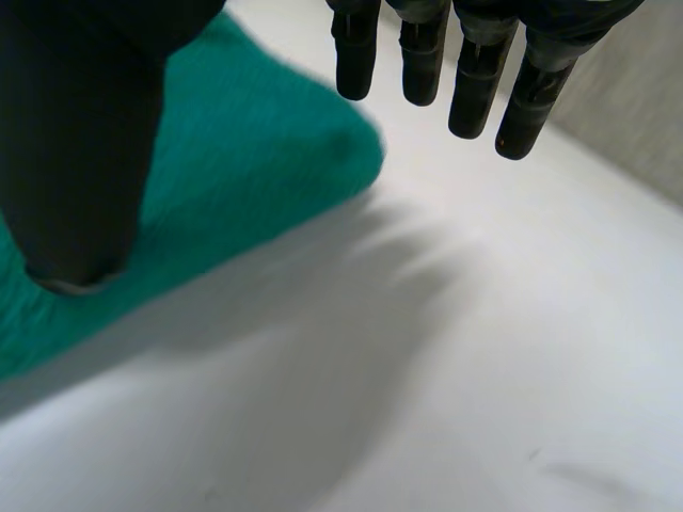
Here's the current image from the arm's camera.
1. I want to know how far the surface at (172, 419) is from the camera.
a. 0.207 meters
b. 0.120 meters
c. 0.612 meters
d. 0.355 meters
b
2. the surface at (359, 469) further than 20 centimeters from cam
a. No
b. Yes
a
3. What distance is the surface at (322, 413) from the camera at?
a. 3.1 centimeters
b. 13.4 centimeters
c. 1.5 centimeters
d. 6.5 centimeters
b
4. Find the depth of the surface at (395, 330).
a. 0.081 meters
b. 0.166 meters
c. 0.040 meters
b
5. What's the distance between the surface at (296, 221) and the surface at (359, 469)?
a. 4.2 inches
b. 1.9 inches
a
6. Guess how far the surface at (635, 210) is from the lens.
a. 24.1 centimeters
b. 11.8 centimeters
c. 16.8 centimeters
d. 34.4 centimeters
d
